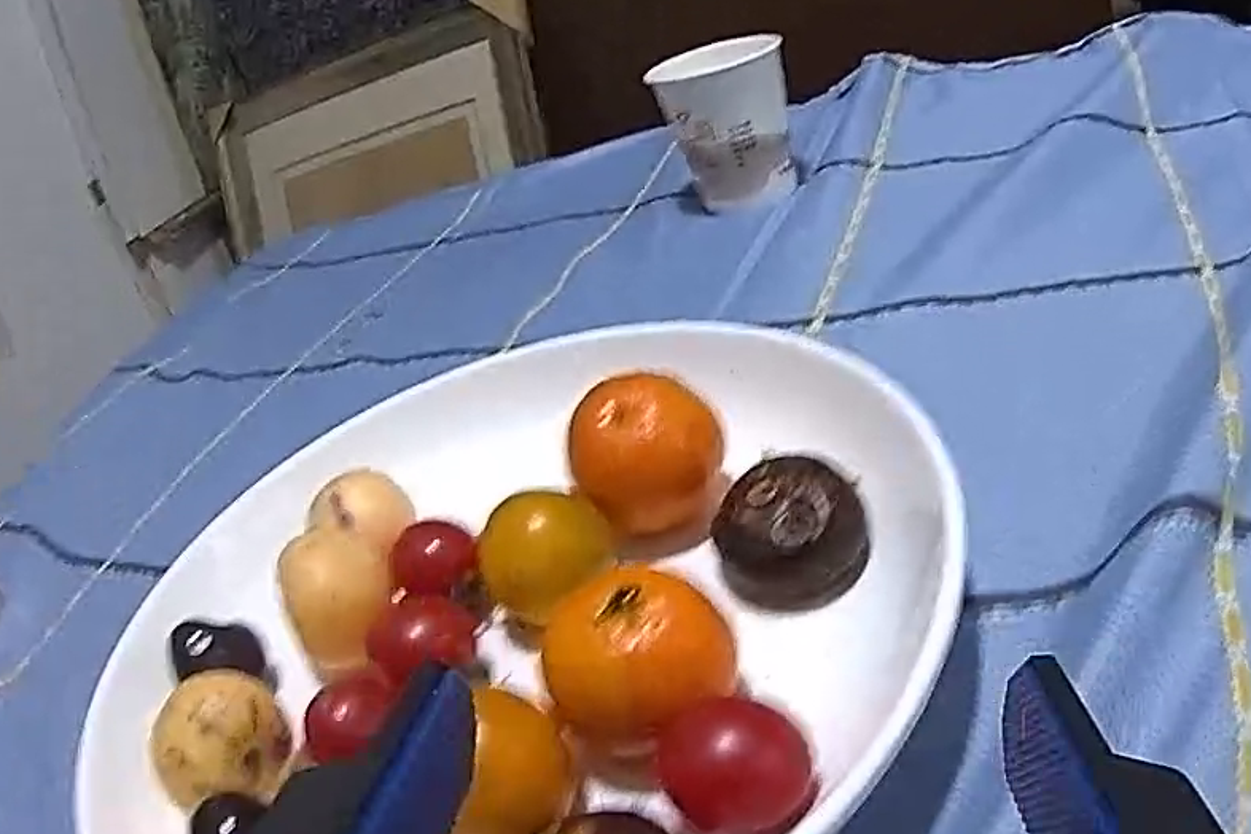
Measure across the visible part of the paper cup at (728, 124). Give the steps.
Real size ≈ 5.9 cm
Edge pixels: (677, 135), (786, 113)
Size in the image = √((786 − 677)² + (135 − 113)²) = 111 px
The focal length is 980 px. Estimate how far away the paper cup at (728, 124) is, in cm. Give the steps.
Depth = focal length × real size ÷ size in the image = 980 × 5.9 ÷ 111 = 52.1 cm
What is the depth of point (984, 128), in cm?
53.2
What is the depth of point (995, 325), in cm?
35.6
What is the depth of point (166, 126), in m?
1.486
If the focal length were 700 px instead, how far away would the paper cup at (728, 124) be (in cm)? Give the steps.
Depth = focal length × real size ÷ size in the image = 700 × 5.9 ÷ 111 = 37.2 cm
